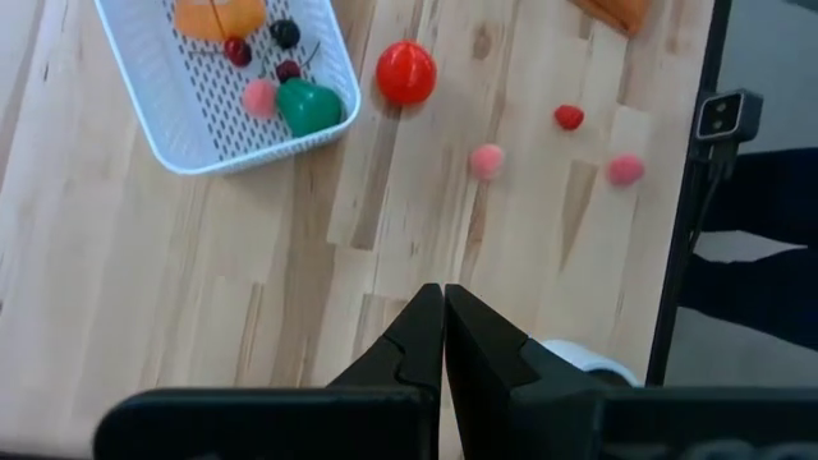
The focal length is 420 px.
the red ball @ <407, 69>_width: 5.3 cm
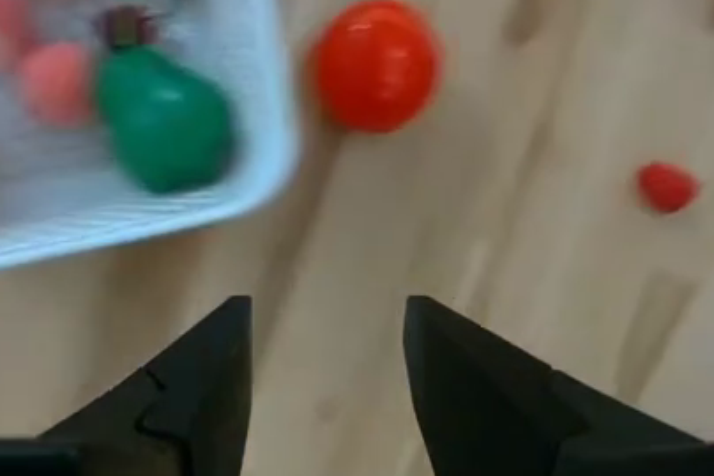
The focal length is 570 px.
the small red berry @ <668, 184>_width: 2.8 cm
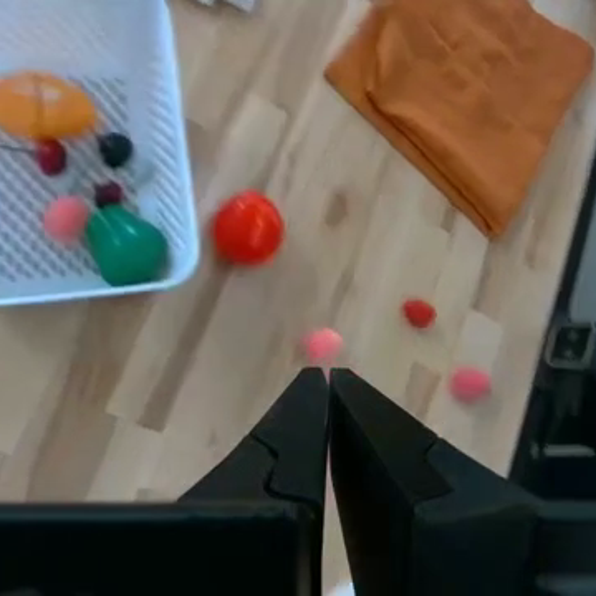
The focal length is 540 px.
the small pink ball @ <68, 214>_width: 2.6 cm
